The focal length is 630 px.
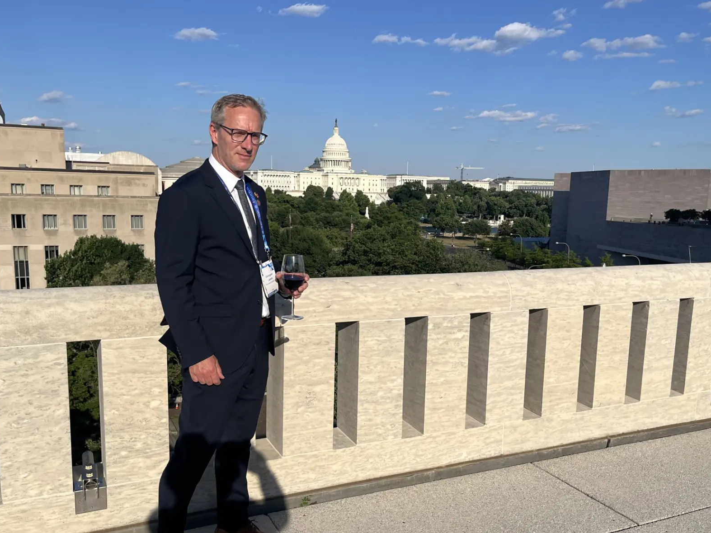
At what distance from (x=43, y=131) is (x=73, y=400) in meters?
51.1

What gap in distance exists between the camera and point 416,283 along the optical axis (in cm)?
327

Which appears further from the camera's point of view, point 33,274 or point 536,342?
point 33,274

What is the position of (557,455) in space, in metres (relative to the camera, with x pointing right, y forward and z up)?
(1.22, 3.78, -1.14)

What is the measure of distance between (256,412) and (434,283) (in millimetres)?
1218

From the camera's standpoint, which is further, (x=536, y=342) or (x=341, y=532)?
(x=536, y=342)

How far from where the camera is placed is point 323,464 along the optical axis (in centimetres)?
319

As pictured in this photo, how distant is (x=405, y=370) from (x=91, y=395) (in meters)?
19.5

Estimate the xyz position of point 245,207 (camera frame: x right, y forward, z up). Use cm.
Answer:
(-43, 245, 23)

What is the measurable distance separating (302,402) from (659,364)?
2.45m

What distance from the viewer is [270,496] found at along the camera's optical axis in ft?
10.1

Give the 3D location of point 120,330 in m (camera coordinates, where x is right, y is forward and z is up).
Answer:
(-0.99, 2.64, -0.27)

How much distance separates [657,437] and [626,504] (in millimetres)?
1129

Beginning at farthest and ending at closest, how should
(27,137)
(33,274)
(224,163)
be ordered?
(27,137), (33,274), (224,163)

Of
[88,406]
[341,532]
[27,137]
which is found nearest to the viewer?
[341,532]

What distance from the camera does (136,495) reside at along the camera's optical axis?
9.26 ft

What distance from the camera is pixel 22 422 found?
2.52 metres

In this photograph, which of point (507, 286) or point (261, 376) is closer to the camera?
point (261, 376)

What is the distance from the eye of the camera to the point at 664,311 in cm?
400

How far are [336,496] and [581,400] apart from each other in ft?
5.75

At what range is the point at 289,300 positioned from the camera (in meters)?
2.91

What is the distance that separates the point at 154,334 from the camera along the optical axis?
2702mm

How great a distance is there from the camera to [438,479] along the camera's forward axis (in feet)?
11.3
